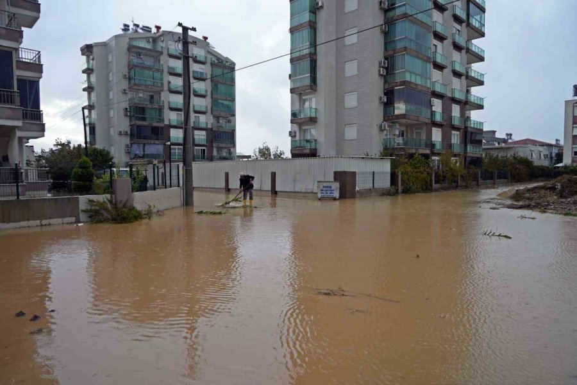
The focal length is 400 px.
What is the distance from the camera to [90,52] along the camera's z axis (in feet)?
194

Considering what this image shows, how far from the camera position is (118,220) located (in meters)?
13.1

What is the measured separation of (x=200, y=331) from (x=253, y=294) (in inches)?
53.7

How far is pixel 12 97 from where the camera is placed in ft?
58.7

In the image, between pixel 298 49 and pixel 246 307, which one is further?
pixel 298 49

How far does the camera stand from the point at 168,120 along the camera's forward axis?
58.2 m

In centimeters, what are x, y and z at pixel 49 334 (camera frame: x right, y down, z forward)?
(-257, 153, 428)

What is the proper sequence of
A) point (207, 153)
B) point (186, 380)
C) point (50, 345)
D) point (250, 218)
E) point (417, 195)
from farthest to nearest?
1. point (207, 153)
2. point (417, 195)
3. point (250, 218)
4. point (50, 345)
5. point (186, 380)

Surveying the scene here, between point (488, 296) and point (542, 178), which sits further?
point (542, 178)

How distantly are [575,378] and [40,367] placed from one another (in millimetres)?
4670

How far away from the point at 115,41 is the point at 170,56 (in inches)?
298

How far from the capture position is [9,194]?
503 inches

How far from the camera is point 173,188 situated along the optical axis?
716 inches

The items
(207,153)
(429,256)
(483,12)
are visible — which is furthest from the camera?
(207,153)

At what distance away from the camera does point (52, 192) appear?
47.0ft

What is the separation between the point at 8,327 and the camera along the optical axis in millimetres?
4469

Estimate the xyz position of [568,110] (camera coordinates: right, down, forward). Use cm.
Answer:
(4041, -1178, 5728)

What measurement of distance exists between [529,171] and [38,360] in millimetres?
56282

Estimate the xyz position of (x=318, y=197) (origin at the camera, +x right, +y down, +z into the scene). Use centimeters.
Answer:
(172, 28, 2294)

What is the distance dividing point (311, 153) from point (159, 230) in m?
28.0

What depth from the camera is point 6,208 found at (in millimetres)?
11602

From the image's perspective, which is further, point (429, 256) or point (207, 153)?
point (207, 153)

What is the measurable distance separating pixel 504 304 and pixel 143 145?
56.4m
